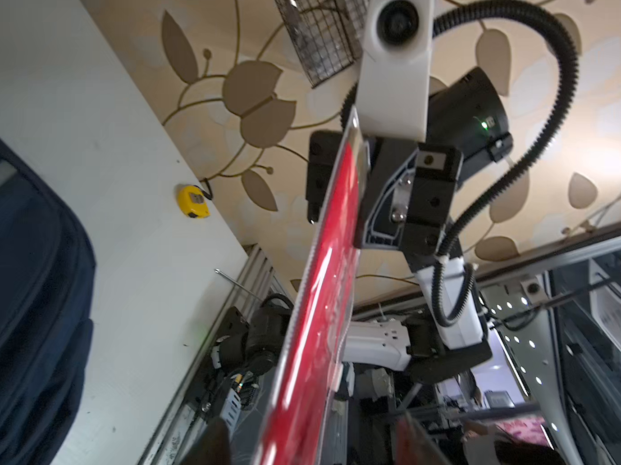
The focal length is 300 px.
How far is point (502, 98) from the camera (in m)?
0.55
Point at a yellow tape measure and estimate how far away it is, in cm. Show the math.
Pixel: (193, 201)
Endpoints: (187, 185), (196, 218)
Size in the image = √((196 - 187)² + (218 - 185)²) = 34 px
True size ≈ 6.1 cm
Distance = focal length × true size / size in the image = 300 × 6.1 / 34 = 53.8 cm
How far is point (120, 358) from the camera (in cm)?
38.2
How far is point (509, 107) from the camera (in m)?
0.55
